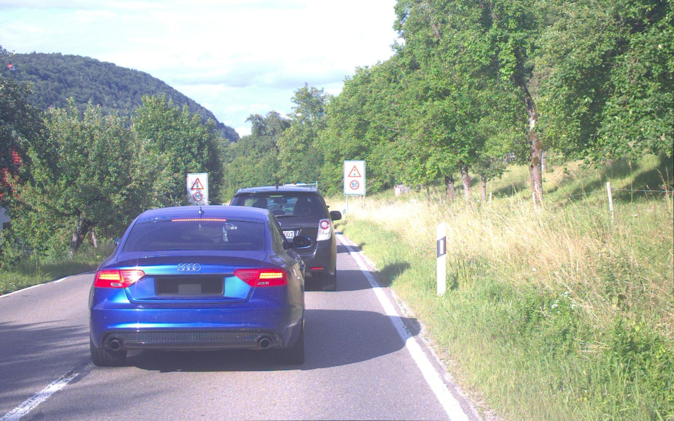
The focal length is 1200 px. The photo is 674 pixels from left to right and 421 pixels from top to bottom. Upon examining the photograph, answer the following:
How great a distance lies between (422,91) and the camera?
43212mm

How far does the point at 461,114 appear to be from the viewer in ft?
140

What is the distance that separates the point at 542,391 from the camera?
8412mm

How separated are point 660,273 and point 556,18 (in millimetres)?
17962

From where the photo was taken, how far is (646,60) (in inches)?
1002

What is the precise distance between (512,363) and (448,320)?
3.58 metres

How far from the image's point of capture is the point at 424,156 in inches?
1947

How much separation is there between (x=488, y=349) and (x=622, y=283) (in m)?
2.25

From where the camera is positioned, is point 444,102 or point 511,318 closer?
point 511,318

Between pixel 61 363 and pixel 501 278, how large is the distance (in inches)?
241

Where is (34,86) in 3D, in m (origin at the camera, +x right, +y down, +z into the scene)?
(-7.36, -2.92, 29.46)

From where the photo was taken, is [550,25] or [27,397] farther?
[550,25]

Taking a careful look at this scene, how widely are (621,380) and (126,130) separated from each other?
138 feet

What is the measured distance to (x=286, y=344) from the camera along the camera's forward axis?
9.52 meters

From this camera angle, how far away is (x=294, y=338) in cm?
956

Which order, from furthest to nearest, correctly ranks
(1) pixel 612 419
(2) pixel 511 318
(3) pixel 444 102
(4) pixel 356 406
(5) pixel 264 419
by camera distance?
(3) pixel 444 102 → (2) pixel 511 318 → (4) pixel 356 406 → (5) pixel 264 419 → (1) pixel 612 419

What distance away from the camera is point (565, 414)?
25.4 ft

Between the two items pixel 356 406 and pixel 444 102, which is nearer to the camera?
pixel 356 406

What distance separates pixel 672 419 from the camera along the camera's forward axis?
7140 millimetres

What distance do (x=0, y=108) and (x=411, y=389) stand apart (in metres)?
21.4

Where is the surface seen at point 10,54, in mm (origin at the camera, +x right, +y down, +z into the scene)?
(-8181, -3806, 30294)

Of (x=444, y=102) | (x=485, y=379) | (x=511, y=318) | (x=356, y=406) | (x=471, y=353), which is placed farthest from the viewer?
(x=444, y=102)

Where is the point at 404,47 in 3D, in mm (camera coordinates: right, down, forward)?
(2829, -6367, 48589)
